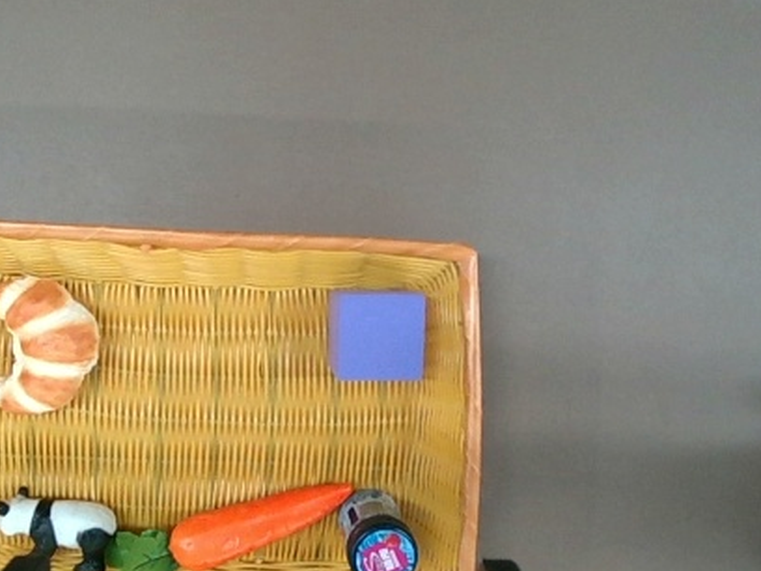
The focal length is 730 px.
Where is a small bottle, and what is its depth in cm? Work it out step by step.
Position in the image: (381, 543)
Endpoints: (348, 549), (406, 529)
Size in the image = √((406 - 348)² + (549 - 529)²) = 61 px
Actual size ≈ 4.2 cm
Depth = focal length × actual size / size in the image = 730 × 4.2 / 61 = 50.3 cm
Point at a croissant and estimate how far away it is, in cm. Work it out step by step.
Position in the image: (56, 334)
Endpoints: (35, 279), (49, 411)
Size in the image = √((49 - 35)² + (411 - 279)²) = 133 px
Actual size ≈ 9.5 cm
Depth = focal length × actual size / size in the image = 730 × 9.5 / 133 = 52.1 cm
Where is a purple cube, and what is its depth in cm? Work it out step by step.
Position in the image: (375, 325)
Endpoints: (329, 336), (424, 336)
Size in the image = 424 - 329 = 95 px
Actual size ≈ 6.6 cm
Depth = focal length × actual size / size in the image = 730 × 6.6 / 95 = 50.7 cm
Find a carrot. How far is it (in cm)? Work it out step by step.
Position in the image: (215, 536)
Endpoints: (174, 553), (341, 483)
Size in the image = √((341 - 174)² + (553 - 483)²) = 181 px
Actual size ≈ 13.4 cm
Depth = focal length × actual size / size in the image = 730 × 13.4 / 181 = 54.0 cm
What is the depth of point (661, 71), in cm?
57.5
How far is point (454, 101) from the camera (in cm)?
56.5
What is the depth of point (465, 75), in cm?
56.4
